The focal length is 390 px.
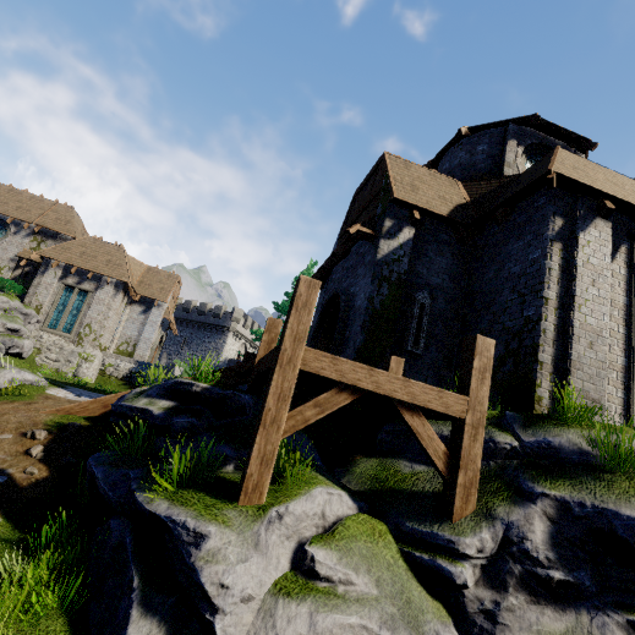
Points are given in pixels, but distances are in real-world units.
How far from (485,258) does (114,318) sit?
27500mm

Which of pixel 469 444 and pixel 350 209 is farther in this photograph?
pixel 350 209

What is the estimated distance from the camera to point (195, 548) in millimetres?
4411

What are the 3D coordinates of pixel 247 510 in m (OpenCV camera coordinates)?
(-0.88, 2.41, 4.90)

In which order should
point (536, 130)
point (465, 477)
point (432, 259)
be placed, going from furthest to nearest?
point (536, 130) > point (432, 259) > point (465, 477)

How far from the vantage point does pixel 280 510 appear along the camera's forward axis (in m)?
5.00

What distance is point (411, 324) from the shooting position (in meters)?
11.4

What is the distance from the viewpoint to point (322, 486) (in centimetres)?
581

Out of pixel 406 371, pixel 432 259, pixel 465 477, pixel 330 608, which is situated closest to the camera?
pixel 330 608

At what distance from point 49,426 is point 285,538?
23.3 ft

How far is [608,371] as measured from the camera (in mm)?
9218

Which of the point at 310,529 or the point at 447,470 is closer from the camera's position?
the point at 310,529

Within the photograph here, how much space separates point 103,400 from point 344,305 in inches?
292

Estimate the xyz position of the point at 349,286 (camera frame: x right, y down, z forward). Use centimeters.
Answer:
(105, -105, 1337)

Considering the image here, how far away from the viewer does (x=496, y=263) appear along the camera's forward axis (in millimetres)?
11180

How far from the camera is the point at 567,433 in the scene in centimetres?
657

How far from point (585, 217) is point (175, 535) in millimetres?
10784

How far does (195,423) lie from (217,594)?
10.3 feet

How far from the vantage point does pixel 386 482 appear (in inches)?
264

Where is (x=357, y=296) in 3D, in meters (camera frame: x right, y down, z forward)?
(1.19, -0.64, 11.93)

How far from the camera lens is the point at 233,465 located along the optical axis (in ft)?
19.5

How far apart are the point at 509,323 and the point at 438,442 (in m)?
5.14

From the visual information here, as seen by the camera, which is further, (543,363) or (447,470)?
(543,363)
